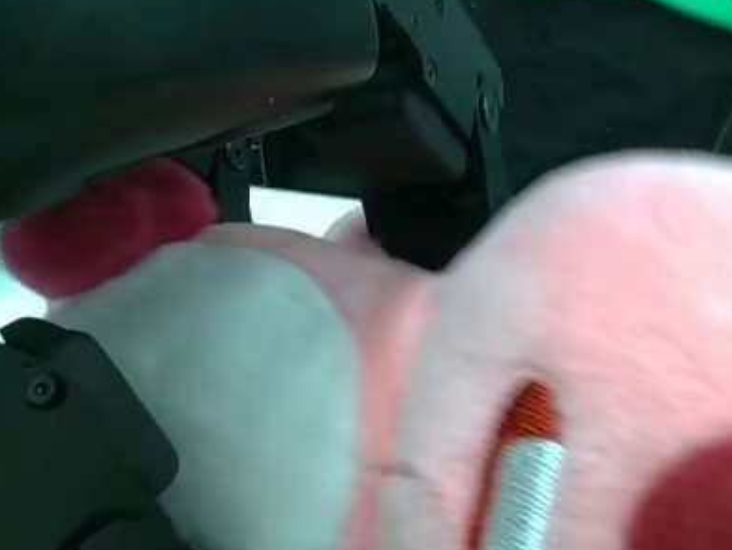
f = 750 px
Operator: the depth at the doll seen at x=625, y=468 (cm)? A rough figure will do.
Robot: 7cm.
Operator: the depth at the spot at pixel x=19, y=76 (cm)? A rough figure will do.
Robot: 6cm.
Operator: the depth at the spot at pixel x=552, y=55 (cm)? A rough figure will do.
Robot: 68cm.
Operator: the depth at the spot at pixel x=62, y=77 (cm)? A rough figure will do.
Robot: 6cm.
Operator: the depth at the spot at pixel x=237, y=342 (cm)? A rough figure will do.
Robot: 10cm.
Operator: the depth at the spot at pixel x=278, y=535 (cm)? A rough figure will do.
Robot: 10cm.
